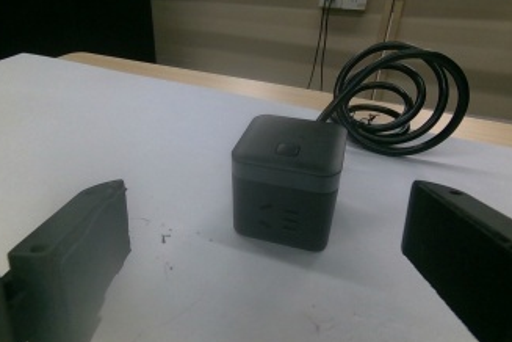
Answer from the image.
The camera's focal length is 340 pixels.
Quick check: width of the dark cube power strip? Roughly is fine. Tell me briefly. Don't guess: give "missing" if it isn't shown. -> Around 6 cm across.
